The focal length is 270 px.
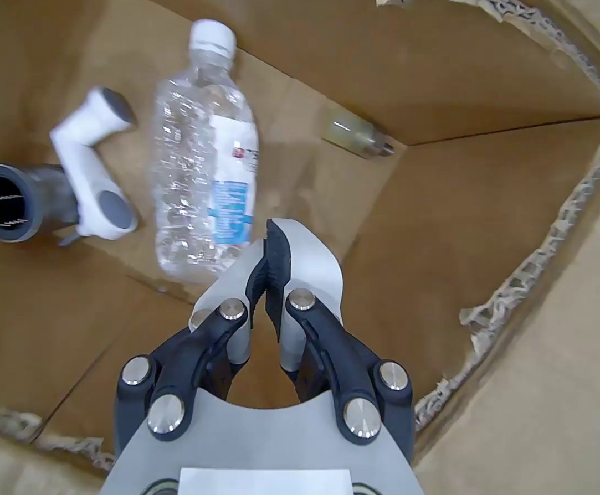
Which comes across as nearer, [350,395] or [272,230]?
[350,395]

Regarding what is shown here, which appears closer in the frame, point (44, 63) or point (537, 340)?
point (537, 340)

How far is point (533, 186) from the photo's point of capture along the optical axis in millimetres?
117

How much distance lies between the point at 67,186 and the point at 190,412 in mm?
193

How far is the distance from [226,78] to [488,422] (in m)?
0.234

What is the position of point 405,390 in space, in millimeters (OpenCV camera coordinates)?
(27, 38, 73)

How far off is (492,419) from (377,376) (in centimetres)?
7.0

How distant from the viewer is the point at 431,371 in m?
0.124

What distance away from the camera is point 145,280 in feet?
0.746

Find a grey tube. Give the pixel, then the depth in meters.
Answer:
(3, 203), 0.147 meters

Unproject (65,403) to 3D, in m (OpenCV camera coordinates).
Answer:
(-0.114, 0.077, 0.116)

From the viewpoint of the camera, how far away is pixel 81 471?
0.326ft

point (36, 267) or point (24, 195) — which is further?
point (36, 267)

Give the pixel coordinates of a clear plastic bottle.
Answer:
(201, 170)

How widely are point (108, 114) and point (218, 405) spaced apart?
0.209 metres

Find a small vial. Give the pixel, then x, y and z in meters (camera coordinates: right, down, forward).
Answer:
[357,134], at (0.041, -0.087, 0.207)

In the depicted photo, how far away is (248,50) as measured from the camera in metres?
0.196

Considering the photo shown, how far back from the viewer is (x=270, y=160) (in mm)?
225

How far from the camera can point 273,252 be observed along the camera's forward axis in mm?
109

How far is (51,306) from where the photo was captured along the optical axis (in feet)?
0.518
